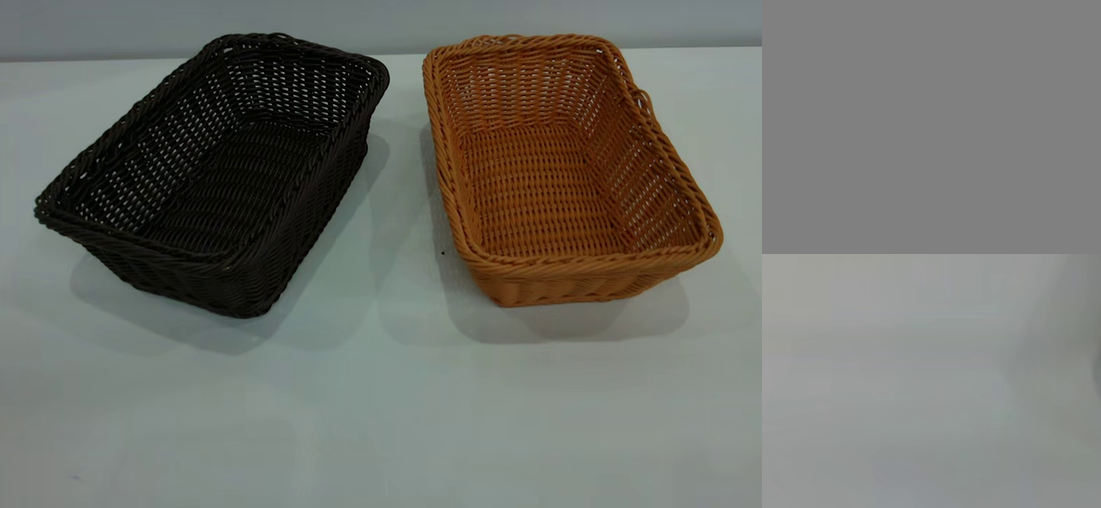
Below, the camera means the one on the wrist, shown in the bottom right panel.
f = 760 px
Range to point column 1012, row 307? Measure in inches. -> 23.8 in
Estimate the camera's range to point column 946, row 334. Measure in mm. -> 595 mm
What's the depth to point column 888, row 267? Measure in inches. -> 24.8 in
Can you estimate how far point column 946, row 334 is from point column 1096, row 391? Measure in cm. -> 12.3 cm
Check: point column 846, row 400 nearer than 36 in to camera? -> yes
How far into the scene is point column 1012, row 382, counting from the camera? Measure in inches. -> 22.5 in
